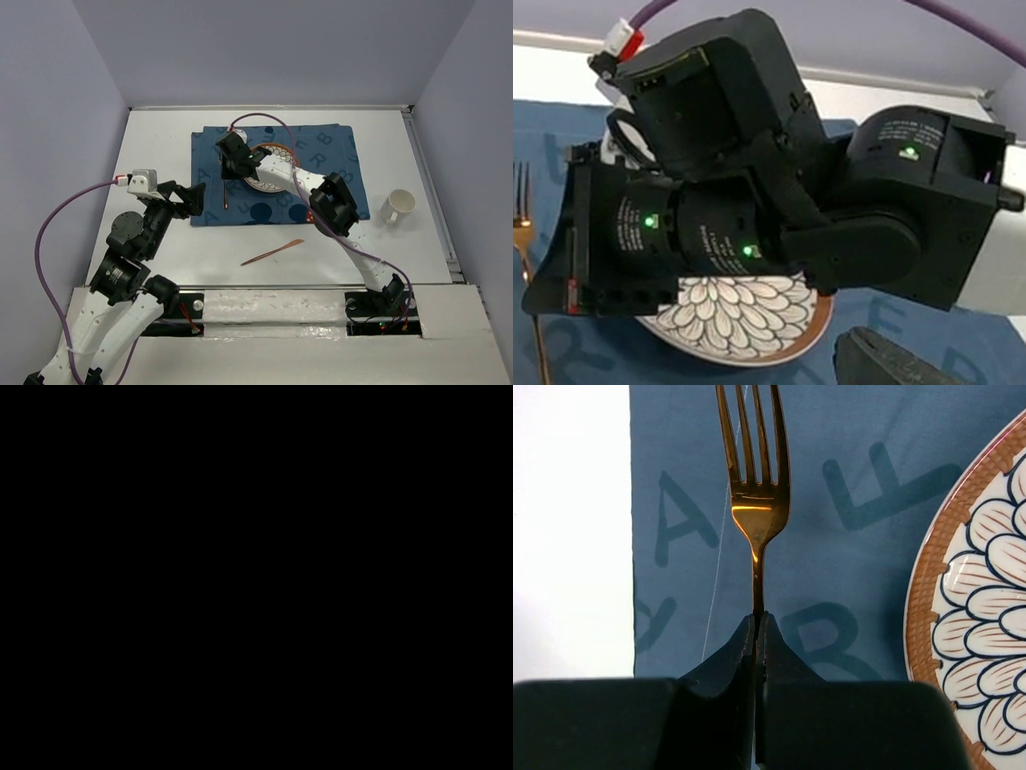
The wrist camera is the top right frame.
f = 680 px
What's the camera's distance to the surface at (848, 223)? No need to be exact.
279 mm
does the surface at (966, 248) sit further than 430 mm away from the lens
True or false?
False
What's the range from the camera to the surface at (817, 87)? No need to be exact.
865 mm
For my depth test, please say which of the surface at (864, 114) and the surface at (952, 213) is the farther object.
The surface at (864, 114)
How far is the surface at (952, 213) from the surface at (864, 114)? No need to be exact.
604 mm
